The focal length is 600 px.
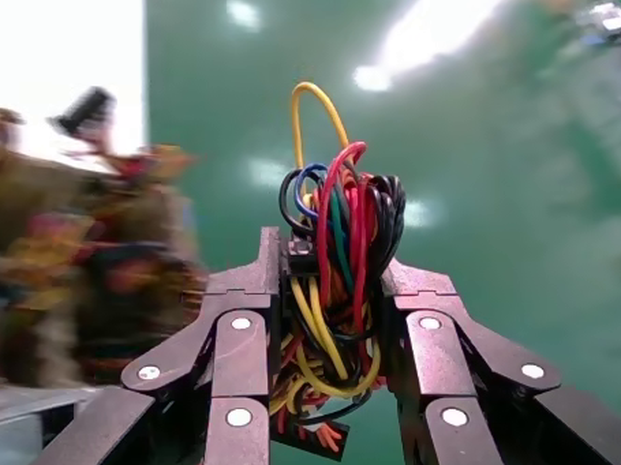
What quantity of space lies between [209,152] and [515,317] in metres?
1.498

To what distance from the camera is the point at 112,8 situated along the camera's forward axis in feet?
3.049

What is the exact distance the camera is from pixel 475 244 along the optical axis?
2620mm

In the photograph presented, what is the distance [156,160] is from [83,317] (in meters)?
0.128

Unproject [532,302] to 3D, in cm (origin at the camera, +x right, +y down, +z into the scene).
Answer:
(99.2, 31.3, 269.7)

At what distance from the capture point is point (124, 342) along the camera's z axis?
0.428m

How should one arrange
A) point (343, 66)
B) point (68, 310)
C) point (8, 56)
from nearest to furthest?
point (68, 310) → point (8, 56) → point (343, 66)

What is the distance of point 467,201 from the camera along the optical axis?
276.2 centimetres

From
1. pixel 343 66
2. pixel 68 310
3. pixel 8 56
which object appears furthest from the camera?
pixel 343 66

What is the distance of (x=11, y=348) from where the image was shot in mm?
379

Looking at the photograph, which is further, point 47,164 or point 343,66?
point 343,66

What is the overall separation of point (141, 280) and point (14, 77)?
1.546ft

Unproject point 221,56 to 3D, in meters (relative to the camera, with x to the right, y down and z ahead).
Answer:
(-0.322, -0.634, 2.144)

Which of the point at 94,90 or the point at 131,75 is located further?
the point at 131,75

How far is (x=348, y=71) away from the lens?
2659mm

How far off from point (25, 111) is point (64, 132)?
32.1 centimetres

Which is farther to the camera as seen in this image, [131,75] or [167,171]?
[131,75]

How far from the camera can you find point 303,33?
2.567 metres

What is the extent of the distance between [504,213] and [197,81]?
165.7 cm

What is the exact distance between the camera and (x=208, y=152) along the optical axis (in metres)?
1.870

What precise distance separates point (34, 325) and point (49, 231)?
0.066 metres

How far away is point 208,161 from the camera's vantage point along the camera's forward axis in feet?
6.064

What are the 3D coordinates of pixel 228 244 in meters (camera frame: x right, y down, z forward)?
(-0.242, 0.037, 1.743)
